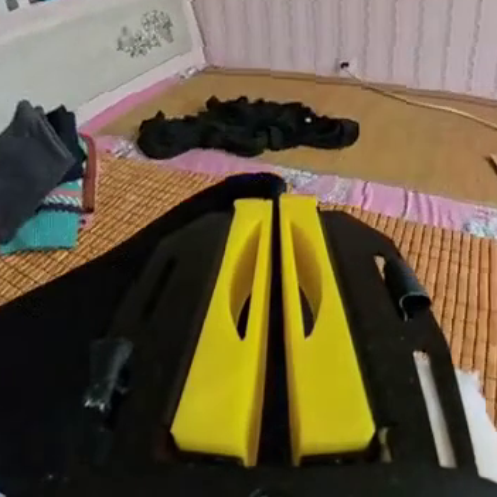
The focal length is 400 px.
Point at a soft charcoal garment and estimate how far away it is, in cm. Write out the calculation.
Pixel: (244, 128)
Edge pixels: (139, 128), (357, 124)
Span in the image = sqrt((357 - 139)^2 + (128 - 124)^2) = 218 px
Physical span ≈ 70.5 cm
Depth = focal length * physical span / span in the image = 400 * 70.5 / 218 = 129.4 cm
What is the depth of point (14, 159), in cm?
78.2
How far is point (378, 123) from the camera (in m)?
1.302
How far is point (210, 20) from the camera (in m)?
1.807
